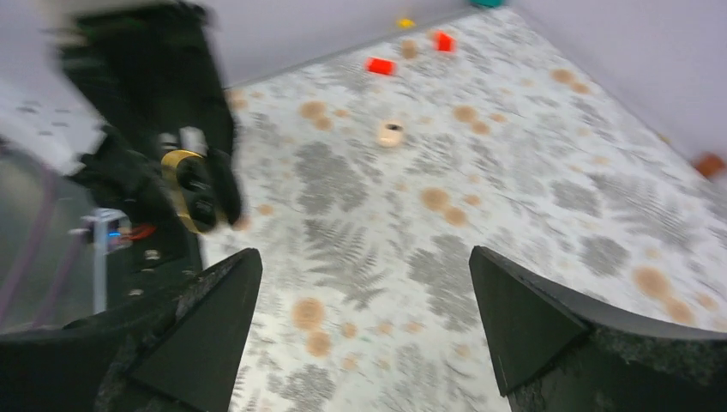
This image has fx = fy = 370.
the spot at pixel (355,89) depth from viewpoint: 0.680 metres
the spot at pixel (64,162) depth from viewpoint: 0.426 metres
the spot at pixel (89,281) depth from viewpoint: 0.511 metres
the spot at pixel (501,76) depth from viewpoint: 0.669 metres
